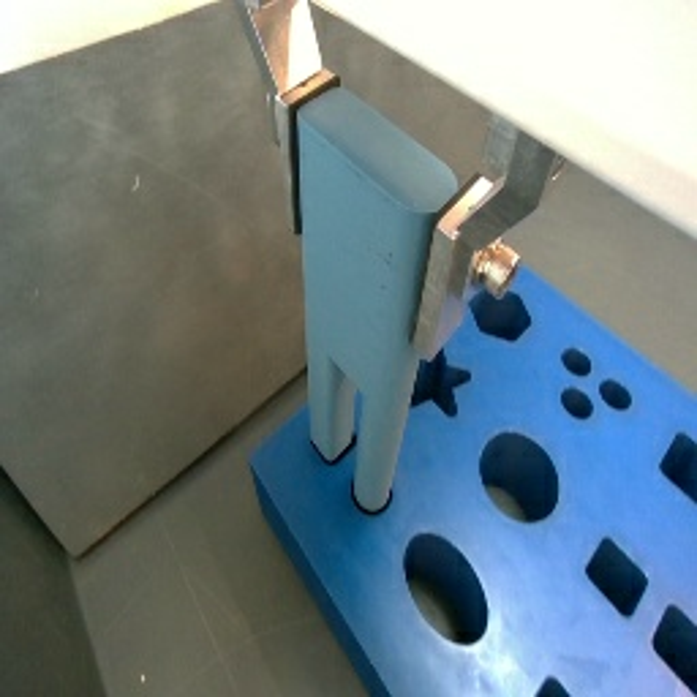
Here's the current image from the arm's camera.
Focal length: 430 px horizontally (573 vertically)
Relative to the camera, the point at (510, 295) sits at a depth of 0.315 m.
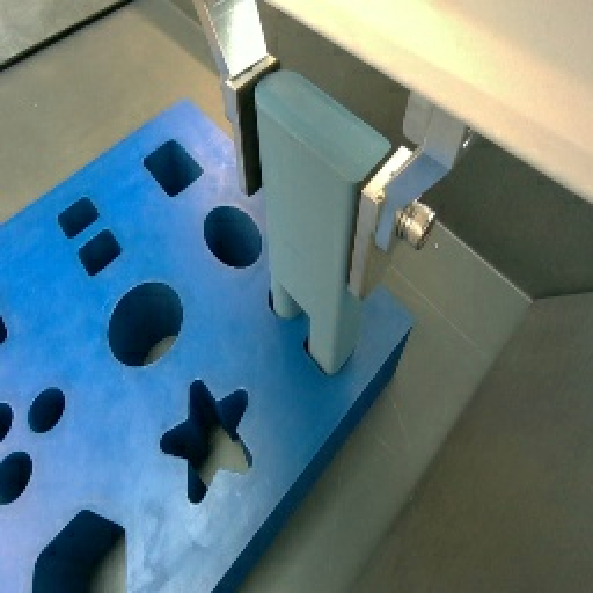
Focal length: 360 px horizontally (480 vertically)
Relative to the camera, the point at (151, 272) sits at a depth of 0.226 m.
